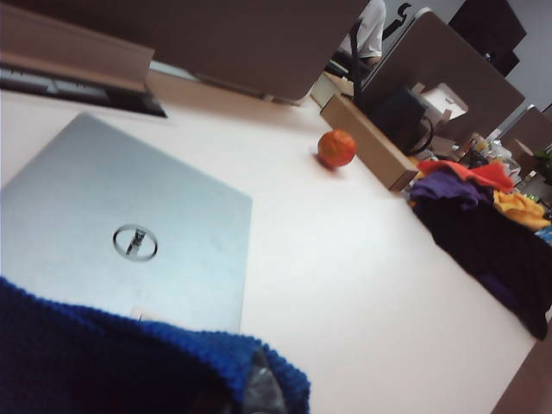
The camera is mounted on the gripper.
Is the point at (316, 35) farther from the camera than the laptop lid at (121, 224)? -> Yes.
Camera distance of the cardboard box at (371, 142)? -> 95.5 centimetres.
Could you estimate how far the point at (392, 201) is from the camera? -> 88.4 centimetres.
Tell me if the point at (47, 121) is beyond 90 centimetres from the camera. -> No.
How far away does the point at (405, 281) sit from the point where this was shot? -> 64.9 centimetres.
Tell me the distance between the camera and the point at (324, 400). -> 38.1 centimetres.
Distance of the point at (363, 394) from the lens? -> 41.5 centimetres.
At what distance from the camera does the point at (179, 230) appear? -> 40.9 centimetres.
